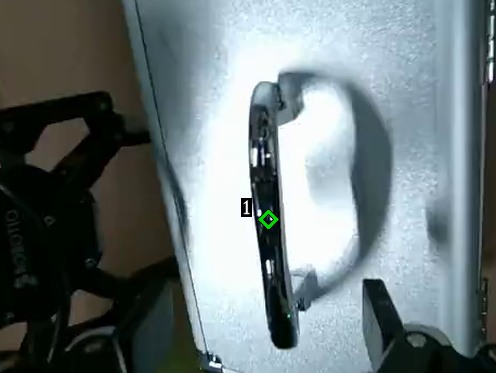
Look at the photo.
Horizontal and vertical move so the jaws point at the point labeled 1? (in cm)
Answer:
left 0.0 centimetres, up 2.8 centimetres
